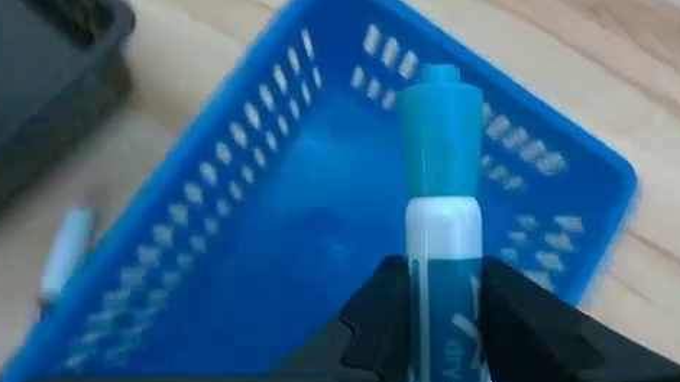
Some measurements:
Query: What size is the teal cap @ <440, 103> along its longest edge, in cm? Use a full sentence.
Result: The span of the teal cap @ <440, 103> along its longest direction is 2.6 cm.
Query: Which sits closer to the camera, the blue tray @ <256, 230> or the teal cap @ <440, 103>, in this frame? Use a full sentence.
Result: In the comparison between the blue tray @ <256, 230> and the teal cap @ <440, 103>, the closer to the camera is the teal cap.
